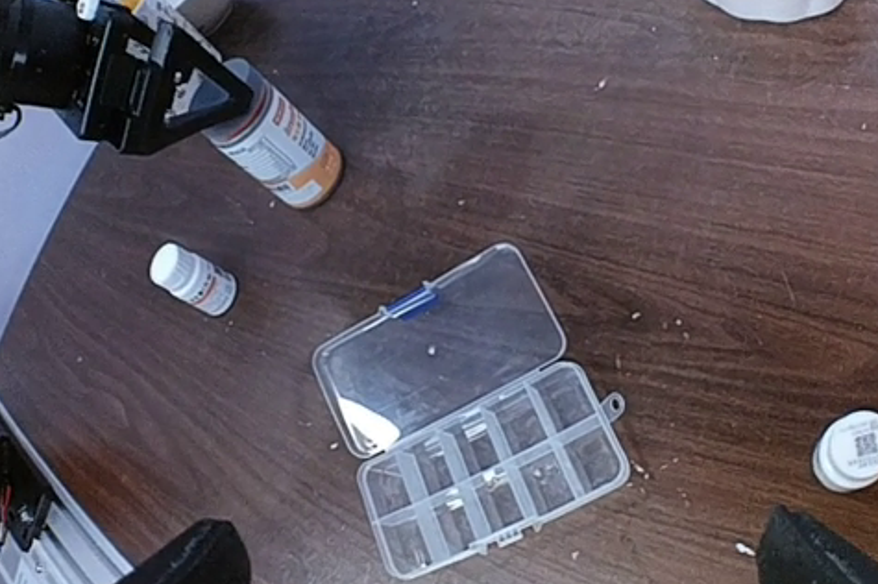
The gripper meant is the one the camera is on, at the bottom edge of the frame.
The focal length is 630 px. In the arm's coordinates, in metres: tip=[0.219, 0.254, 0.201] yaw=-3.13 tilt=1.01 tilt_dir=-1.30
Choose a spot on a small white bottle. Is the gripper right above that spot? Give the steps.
Small white bottle: at (178, 268)
Spot straight below the gripper: (670, 558)
Error right in the image ≈ -0.279 m
Error up in the image ≈ 0.174 m
Image right, in the arm's axes = (cos(yaw), sin(yaw)) = (cos(-3.13), sin(-3.13)) = (-1.000, -0.012)
Image up, in the arm's axes = (-sin(yaw), cos(yaw)) = (0.012, -1.000)
Move = error right × image right + error up × image up = -0.279 × (-1.000, -0.012) + 0.174 × (0.012, -1.000) = (0.281, -0.171) m
New position = tip + move = (0.219, 0.254) + (0.281, -0.171) = (0.500, 0.083) m
Distance to move = √(0.281² + (-0.171)²) = 0.329 m
Lined up (within 0.02 m)? 0.329 ≥ 0.02, so no
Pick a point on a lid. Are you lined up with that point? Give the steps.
Lid: at (477, 328)
Spot straight below the gripper: (670, 558)
Error right in the image ≈ -0.085 m
Error up in the image ≈ 0.122 m
Image right, in the arm's axes = (cos(yaw), sin(yaw)) = (cos(-3.13), sin(-3.13)) = (-1.000, -0.012)
Image up, in the arm's axes = (-sin(yaw), cos(yaw)) = (0.012, -1.000)
Move = error right × image right + error up × image up = -0.085 × (-1.000, -0.012) + 0.122 × (0.012, -1.000) = (0.086, -0.121) m
New position = tip + move = (0.219, 0.254) + (0.086, -0.121) = (0.305, 0.133) m
Distance to move = √(0.086² + (-0.121)²) = 0.148 m
Lined up (within 0.02 m)? 0.148 ≥ 0.02, so no
